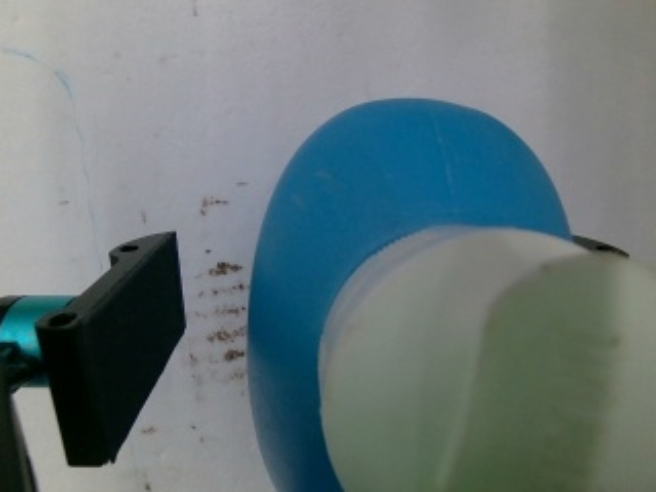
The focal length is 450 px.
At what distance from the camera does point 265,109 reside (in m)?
0.220

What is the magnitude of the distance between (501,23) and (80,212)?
0.231 m

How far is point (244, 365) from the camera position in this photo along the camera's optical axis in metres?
0.231

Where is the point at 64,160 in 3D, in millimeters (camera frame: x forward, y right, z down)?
(215, -129, -42)

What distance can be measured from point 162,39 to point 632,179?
9.91 inches

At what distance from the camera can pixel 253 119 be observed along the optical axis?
22.0 centimetres

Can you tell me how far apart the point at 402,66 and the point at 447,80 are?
24 millimetres

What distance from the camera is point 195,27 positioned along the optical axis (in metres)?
0.214

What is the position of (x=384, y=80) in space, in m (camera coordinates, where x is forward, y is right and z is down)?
(0.223, 0.028, -0.083)

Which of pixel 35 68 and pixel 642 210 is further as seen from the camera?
pixel 642 210

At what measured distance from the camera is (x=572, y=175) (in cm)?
23.5

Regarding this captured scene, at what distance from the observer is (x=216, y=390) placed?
0.758ft

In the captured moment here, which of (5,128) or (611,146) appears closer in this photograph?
(5,128)

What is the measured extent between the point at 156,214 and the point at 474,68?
0.578 feet

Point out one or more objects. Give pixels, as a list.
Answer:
- cap (503, 359)
- blue shoulder (378, 173)

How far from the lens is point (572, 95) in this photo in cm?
23.2

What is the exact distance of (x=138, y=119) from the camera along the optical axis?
216mm
